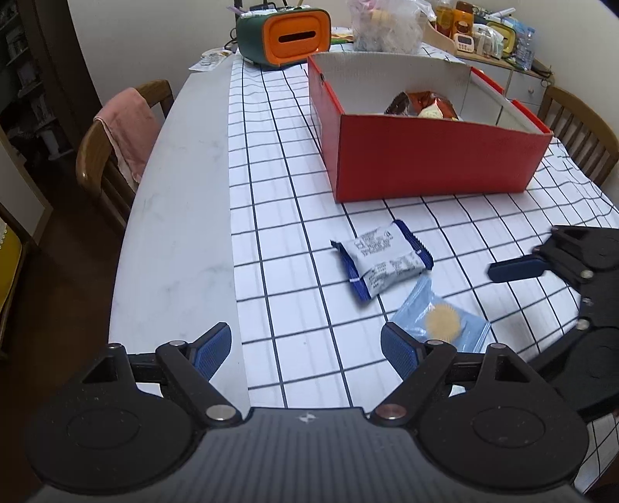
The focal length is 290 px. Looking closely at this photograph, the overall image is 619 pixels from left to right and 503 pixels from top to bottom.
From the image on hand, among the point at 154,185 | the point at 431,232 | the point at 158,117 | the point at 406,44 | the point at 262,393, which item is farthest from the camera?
the point at 158,117

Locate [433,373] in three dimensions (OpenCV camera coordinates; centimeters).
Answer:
(3.7, 3.4, 7.4)

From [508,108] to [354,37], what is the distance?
0.52 meters

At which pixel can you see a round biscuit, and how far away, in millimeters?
(441, 323), 207 millimeters

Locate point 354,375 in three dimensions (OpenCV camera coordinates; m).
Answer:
(0.037, 0.090, 0.207)

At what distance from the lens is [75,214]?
58.19 inches

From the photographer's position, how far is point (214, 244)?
0.928ft

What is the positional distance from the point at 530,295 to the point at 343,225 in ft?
0.70

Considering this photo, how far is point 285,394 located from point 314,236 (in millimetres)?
151

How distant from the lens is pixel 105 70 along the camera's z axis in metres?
0.72

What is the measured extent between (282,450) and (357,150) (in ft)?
0.82

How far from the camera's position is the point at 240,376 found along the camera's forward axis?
8.21 inches

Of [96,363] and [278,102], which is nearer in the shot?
[96,363]

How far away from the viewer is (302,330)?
0.23m

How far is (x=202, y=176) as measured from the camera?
0.35m

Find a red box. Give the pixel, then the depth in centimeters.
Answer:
(433, 154), 25.5 centimeters

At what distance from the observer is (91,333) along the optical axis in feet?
3.42

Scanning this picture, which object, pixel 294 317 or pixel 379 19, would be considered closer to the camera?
pixel 294 317

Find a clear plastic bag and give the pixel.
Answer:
(382, 23)

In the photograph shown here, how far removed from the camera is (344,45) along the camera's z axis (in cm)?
68.5

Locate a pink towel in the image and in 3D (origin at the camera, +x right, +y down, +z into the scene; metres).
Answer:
[123, 131], at (-0.419, -0.290, 0.522)
